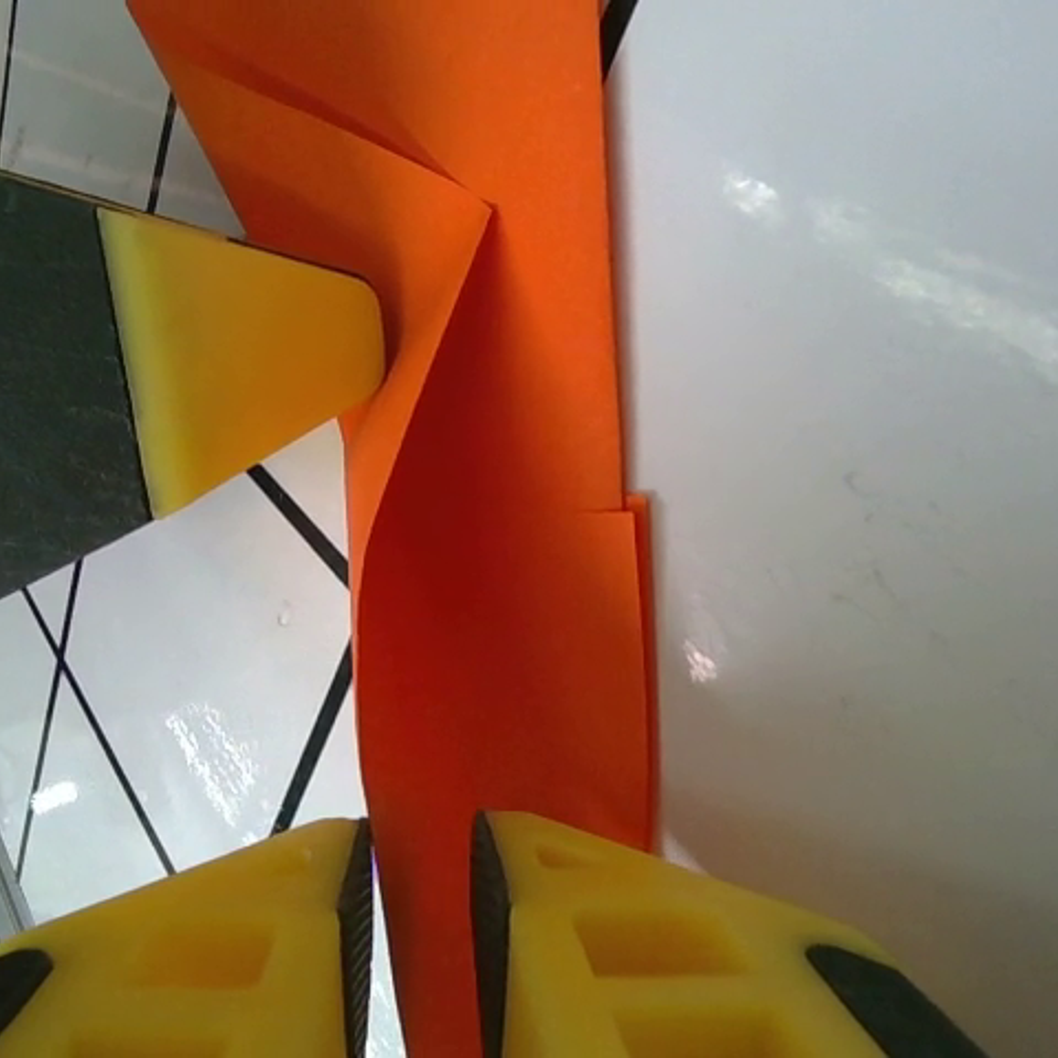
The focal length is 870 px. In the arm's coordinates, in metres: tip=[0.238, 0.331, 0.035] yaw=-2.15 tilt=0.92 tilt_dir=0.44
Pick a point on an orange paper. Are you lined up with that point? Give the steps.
Orange paper: at (402, 144)
Going straight down, the gripper lands at: (561, 807)
Error right in the picture ≈ -0.019 m
Error up in the picture ≈ 0.086 m
Picture right, in the arm's axes = (cos(yaw), sin(yaw)) = (cos(-2.15), sin(-2.15)) = (-0.547, -0.837)
Picture up, in the arm's axes = (-sin(yaw), cos(yaw)) = (0.837, -0.547)
Move = error right × picture right + error up × picture up = -0.019 × (-0.547, -0.837) + 0.086 × (0.837, -0.547) = (0.082, -0.031) m
Goal = tip + move = (0.238, 0.331) + (0.082, -0.031) = (0.320, 0.300) m
Length of the move = √(0.082² + (-0.031)²) = 0.088 m
Lined up (within 0.02 m)? 0.088 ≥ 0.02, so no
